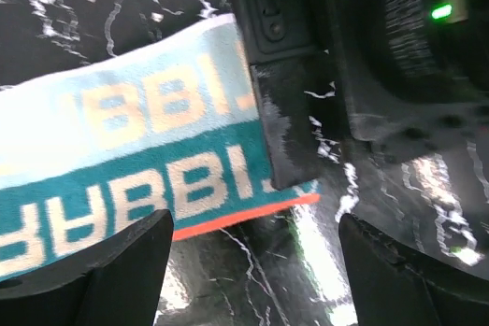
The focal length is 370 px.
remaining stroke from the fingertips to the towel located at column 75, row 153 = 8.1 cm.
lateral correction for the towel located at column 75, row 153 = Left.
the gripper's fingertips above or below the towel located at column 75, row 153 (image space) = Below.
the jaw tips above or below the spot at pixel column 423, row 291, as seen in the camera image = Above.
